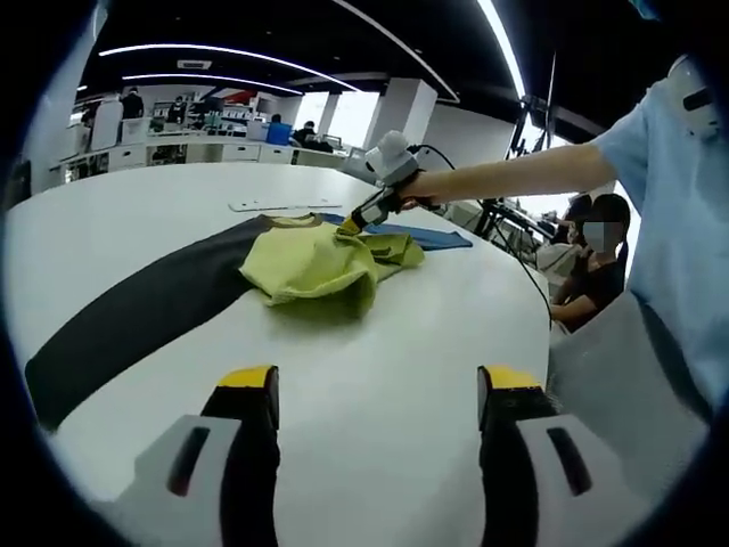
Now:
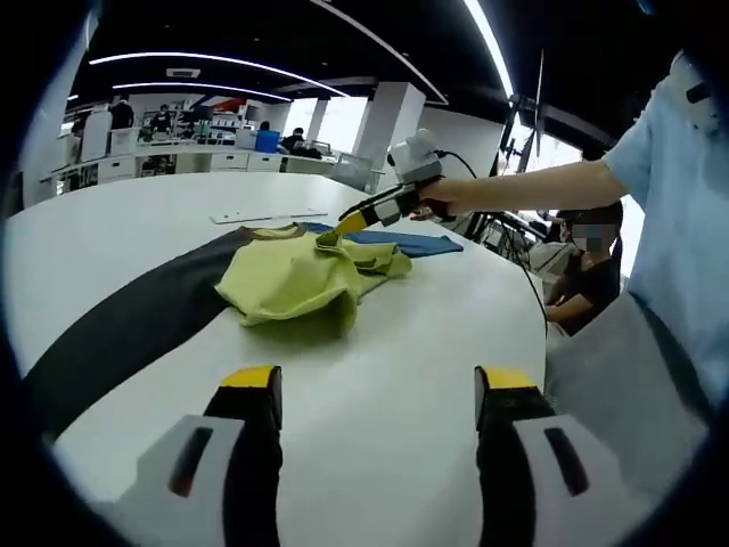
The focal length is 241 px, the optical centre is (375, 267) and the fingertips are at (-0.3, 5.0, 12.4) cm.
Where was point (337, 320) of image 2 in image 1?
[355, 303]
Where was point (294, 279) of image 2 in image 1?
[317, 262]
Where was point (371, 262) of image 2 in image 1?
[386, 251]
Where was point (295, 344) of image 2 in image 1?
[316, 323]
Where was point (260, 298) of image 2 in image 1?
[285, 277]
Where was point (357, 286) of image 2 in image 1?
[374, 272]
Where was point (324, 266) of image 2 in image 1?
[342, 253]
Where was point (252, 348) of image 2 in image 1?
[276, 326]
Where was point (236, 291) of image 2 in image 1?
[260, 273]
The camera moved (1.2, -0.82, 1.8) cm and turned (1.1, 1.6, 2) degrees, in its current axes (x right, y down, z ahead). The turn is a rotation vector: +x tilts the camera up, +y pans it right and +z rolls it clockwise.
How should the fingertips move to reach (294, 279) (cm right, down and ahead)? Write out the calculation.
Same point in image 1: (317, 262)
Lens distortion: too large to triangulate
Depth: about 24.8 cm
Right of the camera: about -8.7 cm
Down from the camera: about 1.4 cm
From the fingertips = (right, down, depth) - fingertips = (-8.7, 1.4, 24.8) - (-0.3, 5.0, 12.4) = (-8.4, -3.6, 12.4) cm
If I closed now, would that point be between the fingertips? no
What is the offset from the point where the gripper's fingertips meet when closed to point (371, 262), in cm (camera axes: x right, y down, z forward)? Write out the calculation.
Same point in image 1: (386, 251)
Lens distortion: small
With the camera's turn undone = (386, 251) rotated by (-1.1, -1.6, -2) degrees = (379, 255)
Disparity in x = 379 - 371 = 8 px, too small to triangulate
Depth: about 38.2 cm
Right of the camera = (x - centre x) * depth / focal length = (371 - 375) * 38.2 / 241 = -0.6 cm
Down from the camera = (y - centre y) * depth / focal length = (262 - 267) * 38.2 / 241 = -0.8 cm
From the fingertips = (right, down, depth) - fingertips = (-0.6, -0.8, 38.2) - (-0.3, 5.0, 12.4) = (-0.3, -5.8, 25.8) cm
If I closed now, would that point be between the fingertips? no
